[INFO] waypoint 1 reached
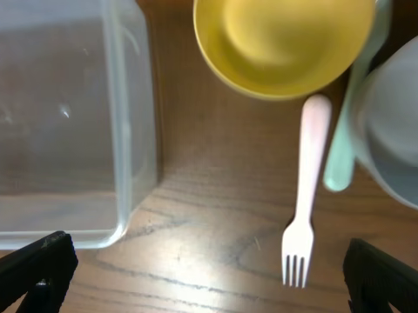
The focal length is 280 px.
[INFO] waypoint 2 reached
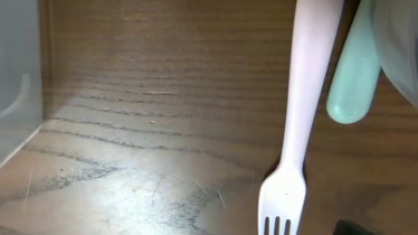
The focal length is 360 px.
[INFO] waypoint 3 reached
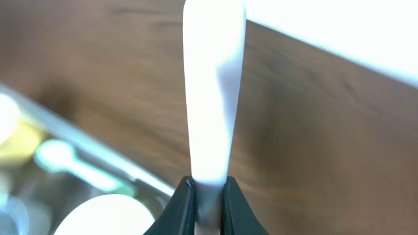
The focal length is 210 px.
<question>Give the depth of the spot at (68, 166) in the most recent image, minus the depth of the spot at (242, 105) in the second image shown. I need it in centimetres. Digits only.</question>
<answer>11.6</answer>
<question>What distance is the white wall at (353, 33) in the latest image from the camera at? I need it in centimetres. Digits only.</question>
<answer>40.3</answer>
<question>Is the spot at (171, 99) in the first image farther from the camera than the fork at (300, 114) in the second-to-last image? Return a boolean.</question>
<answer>true</answer>
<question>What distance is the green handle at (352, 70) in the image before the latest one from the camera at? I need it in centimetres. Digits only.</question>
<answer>19.4</answer>
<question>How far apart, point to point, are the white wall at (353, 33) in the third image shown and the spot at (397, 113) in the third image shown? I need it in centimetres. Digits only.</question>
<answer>18.7</answer>
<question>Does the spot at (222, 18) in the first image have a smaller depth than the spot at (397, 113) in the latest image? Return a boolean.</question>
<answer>true</answer>
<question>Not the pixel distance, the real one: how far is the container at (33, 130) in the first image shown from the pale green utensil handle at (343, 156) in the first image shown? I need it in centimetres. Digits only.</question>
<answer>28.0</answer>
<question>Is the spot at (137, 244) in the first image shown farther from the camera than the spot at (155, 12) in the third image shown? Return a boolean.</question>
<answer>false</answer>
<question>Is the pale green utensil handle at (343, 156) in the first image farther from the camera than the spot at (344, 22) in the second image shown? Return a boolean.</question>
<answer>true</answer>
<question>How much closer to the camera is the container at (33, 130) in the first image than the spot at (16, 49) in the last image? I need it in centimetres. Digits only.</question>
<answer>11.3</answer>
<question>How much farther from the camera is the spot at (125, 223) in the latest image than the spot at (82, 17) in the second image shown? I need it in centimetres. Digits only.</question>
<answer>5.6</answer>
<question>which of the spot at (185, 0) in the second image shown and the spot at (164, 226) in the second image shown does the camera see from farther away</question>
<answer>spot at (164, 226) in the second image shown</answer>
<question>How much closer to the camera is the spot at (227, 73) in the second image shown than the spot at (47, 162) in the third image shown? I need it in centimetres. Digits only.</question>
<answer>11.9</answer>
